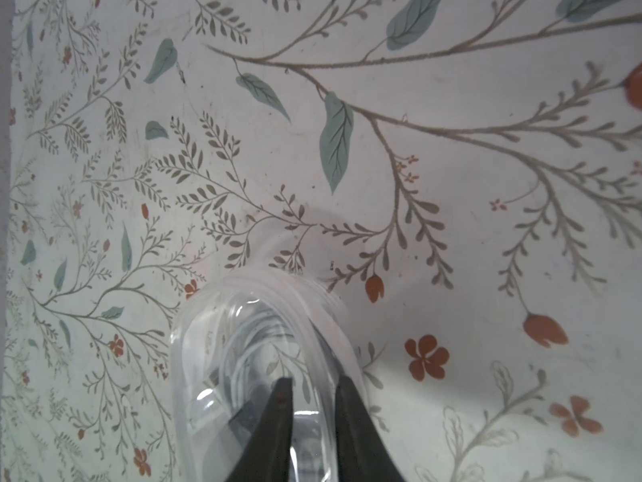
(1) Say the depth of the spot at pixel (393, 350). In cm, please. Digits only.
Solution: 11.0
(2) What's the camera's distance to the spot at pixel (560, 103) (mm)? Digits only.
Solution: 85
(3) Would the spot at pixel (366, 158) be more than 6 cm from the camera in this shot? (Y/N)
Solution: Y
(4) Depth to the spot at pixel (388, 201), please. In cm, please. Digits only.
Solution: 10.9
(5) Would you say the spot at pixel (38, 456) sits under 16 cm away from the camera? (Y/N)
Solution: N
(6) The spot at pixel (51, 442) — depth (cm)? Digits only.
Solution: 24.8
